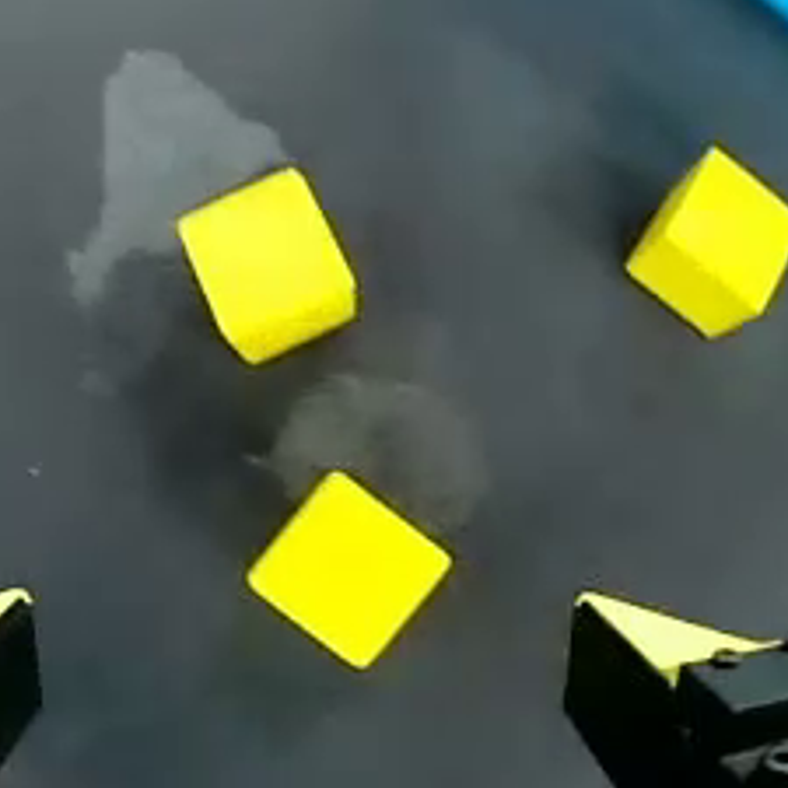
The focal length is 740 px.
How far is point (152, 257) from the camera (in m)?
0.191
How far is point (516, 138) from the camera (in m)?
0.192
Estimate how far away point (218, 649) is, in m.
0.168
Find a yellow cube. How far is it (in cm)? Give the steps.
Pixel: (348, 569)
Opposite edges: (287, 522), (409, 617)
Span in pixels = √((409 - 287)² + (617 - 522)²) = 155 px
Physical span ≈ 3.1 cm
Depth = focal length · physical span / span in pixels = 740 · 3.1 / 155 = 14.8 cm
